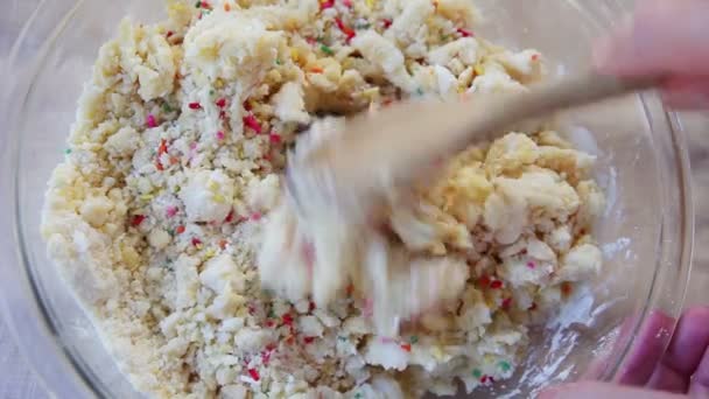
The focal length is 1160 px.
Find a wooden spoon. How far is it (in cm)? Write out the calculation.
Location: (449, 128)
Endpoints: (288, 170), (655, 79)
Apparent size = sqrt((655 - 288)**2 + (170 - 79)**2) = 378 px
Real size ~ 14.5 cm
Distance from the camera = focal length * real size / apparent size = 1160 * 14.5 / 378 = 44.5 cm
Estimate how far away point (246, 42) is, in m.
0.49
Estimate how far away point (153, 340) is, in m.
0.50
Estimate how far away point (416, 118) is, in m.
0.45
